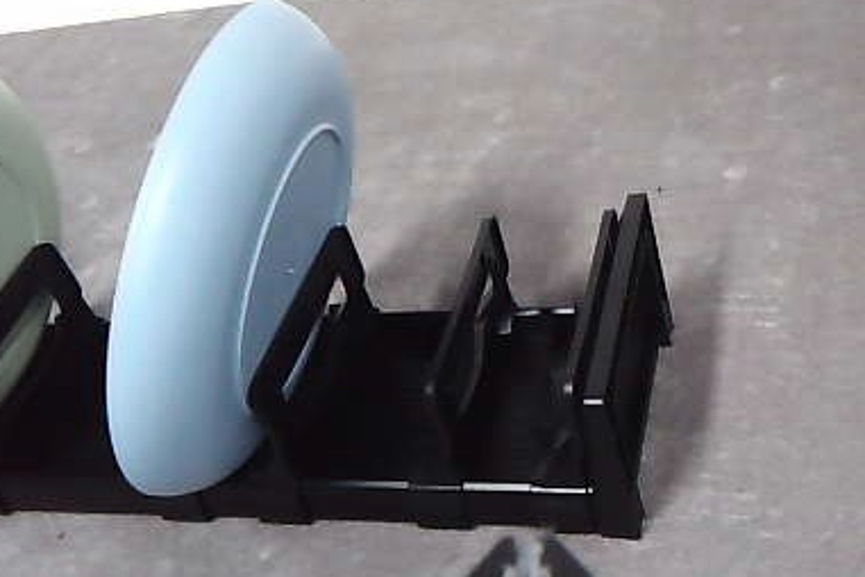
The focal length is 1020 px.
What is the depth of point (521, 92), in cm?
64.7
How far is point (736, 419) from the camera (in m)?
0.425
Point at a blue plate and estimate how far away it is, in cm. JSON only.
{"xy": [246, 185], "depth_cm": 33.5}
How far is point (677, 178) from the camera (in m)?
0.547
